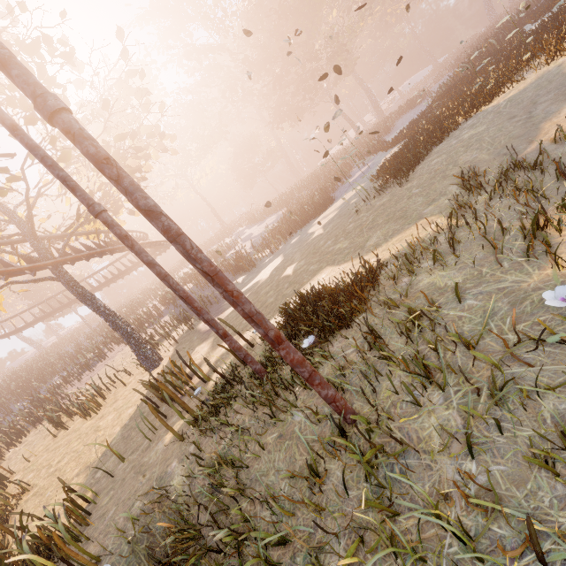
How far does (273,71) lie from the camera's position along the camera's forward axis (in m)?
42.2

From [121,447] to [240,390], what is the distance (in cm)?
621

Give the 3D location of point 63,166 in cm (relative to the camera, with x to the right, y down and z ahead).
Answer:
(-1205, -638, 1552)

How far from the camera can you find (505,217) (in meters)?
4.23

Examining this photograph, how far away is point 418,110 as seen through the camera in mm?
31375

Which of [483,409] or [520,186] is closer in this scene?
[483,409]

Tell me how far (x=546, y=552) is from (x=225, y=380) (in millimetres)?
4935

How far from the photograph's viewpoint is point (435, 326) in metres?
3.21

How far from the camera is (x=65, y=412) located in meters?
14.5

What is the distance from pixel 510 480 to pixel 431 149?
35.6 ft

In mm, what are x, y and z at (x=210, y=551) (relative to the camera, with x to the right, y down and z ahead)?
(-783, 2881, 3037)

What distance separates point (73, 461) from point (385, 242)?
12.9m

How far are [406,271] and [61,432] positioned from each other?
17.2m

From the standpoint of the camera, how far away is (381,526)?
192 cm

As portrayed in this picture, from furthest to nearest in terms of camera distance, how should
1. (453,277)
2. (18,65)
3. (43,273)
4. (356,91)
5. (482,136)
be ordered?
(356,91) > (43,273) > (482,136) > (453,277) > (18,65)

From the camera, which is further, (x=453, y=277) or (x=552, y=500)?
(x=453, y=277)

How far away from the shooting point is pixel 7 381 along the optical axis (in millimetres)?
33594

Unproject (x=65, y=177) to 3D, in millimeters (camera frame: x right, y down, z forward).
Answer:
(-3023, -1465, 3924)

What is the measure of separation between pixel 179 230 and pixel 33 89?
1.43 meters

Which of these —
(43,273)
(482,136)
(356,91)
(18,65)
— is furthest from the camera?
(356,91)

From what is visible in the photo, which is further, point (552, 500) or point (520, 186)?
point (520, 186)

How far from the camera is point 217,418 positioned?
15.0ft

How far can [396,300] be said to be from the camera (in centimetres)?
411
